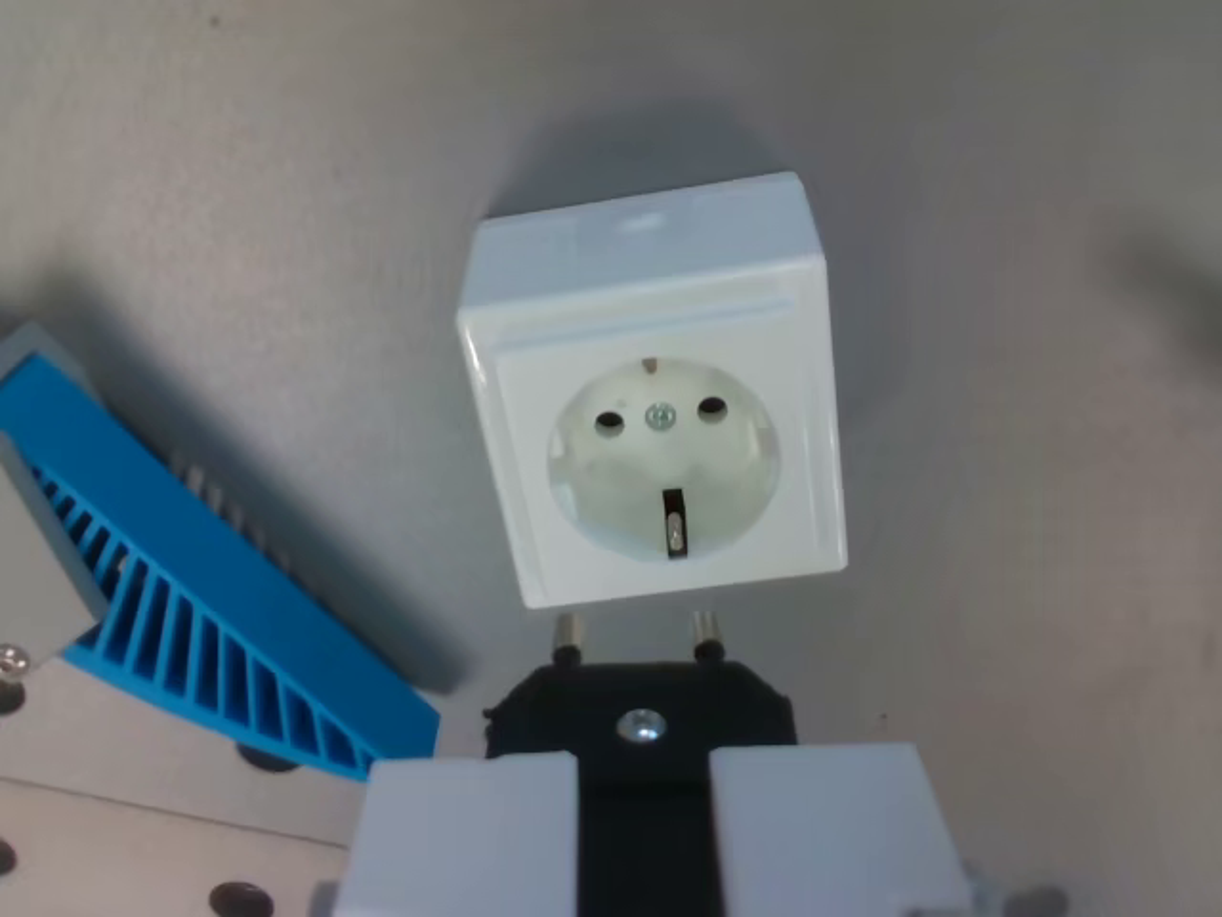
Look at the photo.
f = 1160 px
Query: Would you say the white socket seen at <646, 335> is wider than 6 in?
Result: no
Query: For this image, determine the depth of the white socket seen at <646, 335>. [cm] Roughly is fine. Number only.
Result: 19
